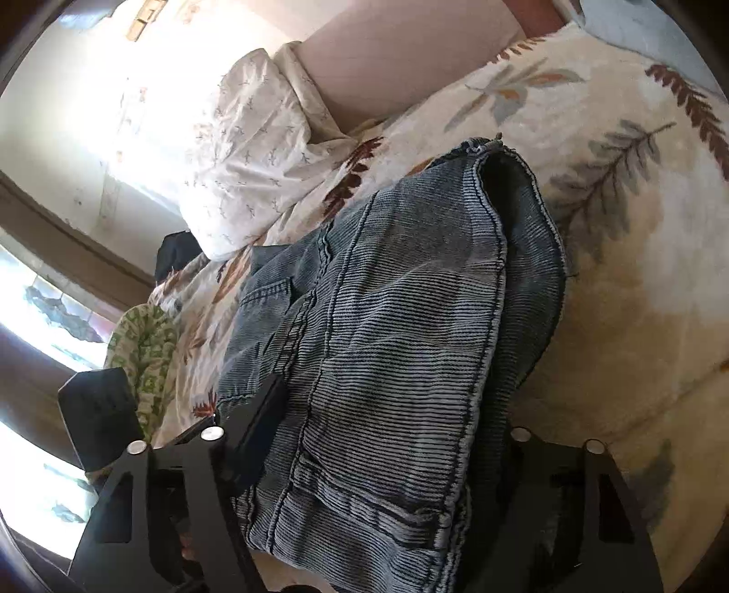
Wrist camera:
Query: distance from camera to pixel column 521, row 224, in inches? Use a full sentence.
Result: Pixel column 521, row 224 has a depth from the camera of 4.1 in.
Query: distance from camera to pixel column 563, row 399, in inches? Use a full sentence.
Result: Pixel column 563, row 399 has a depth from the camera of 3.5 in.
Query: distance from camera to pixel column 590, row 249, in inches? Use a full sentence.
Result: Pixel column 590, row 249 has a depth from the camera of 4.1 in.
Query: distance from camera to pixel column 150, row 244, in inches? Use a full sentence.
Result: Pixel column 150, row 244 has a depth from the camera of 40.7 in.
Query: distance from camera to pixel column 299, row 108, in inches? Use a full sentence.
Result: Pixel column 299, row 108 has a depth from the camera of 13.4 in.
Query: distance from camera to pixel column 501, row 346, in inches? Use a full sentence.
Result: Pixel column 501, row 346 has a depth from the camera of 3.5 in.
Query: Length of the straight line joining pixel column 150, row 244 and pixel column 563, row 399, in inches? Use a full sentence.
Result: The segment joining pixel column 150, row 244 and pixel column 563, row 399 has a length of 58.3 in.
Query: Estimate depth: pixel column 405, row 528. Give it in inches. Use a full sentence.
Result: Pixel column 405, row 528 lies at roughly 2.7 in from the camera.
